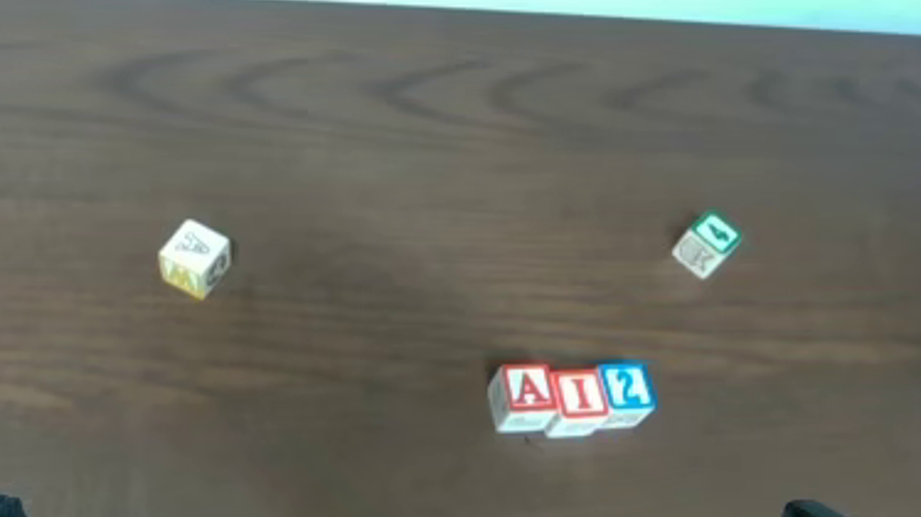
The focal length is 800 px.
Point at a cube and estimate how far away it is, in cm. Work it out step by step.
Location: (198, 252)
Endpoints: (175, 284), (215, 231)
Size in pixels = sqrt((215 - 175)^2 + (284 - 231)^2) = 66 px
Actual size: about 3.9 cm
Depth = focal length * actual size / size in pixels = 800 * 3.9 / 66 = 47.3 cm
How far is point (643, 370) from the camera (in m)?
0.478
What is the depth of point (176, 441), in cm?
43.7
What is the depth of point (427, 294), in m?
0.518
